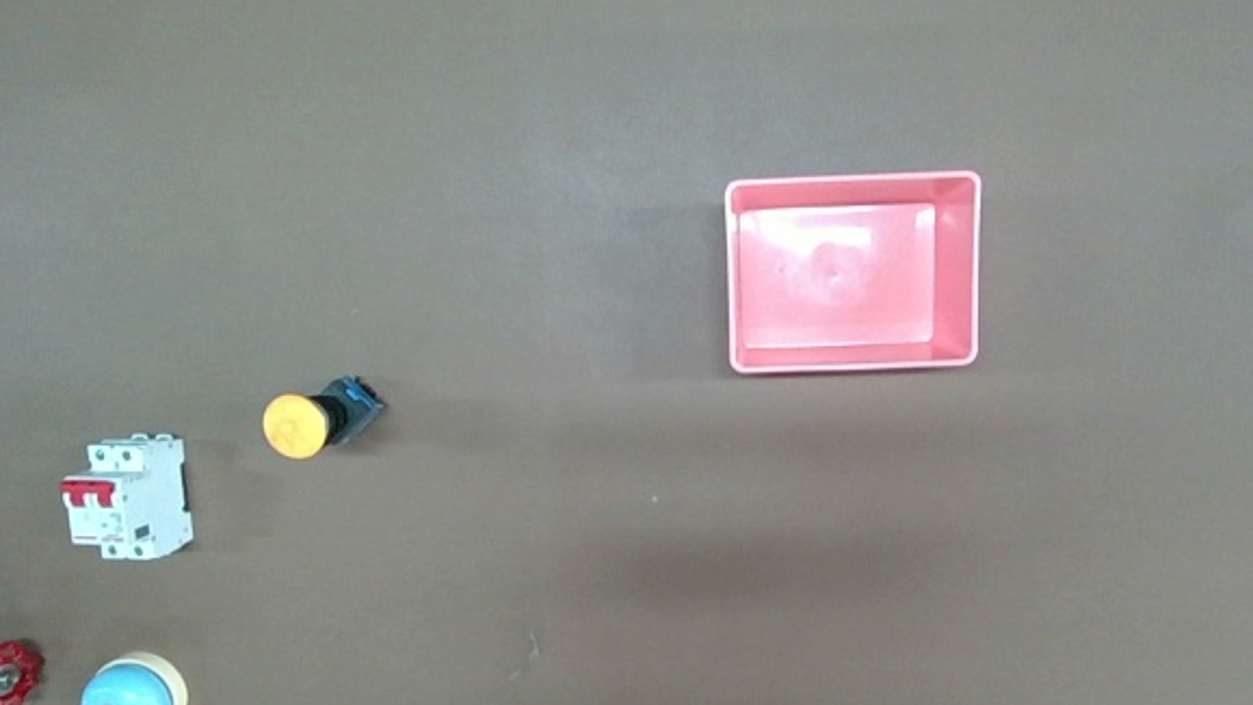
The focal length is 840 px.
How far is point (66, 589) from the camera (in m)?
0.60
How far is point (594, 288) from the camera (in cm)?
55.2
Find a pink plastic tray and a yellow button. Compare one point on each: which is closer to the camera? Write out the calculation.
Pink plastic tray: pixel (853, 269), depth: about 54.4 cm
Yellow button: pixel (295, 422), depth: about 49.4 cm
Comparison: 49.4 < 54.4
Closer to the camera: yellow button
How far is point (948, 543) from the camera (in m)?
0.58
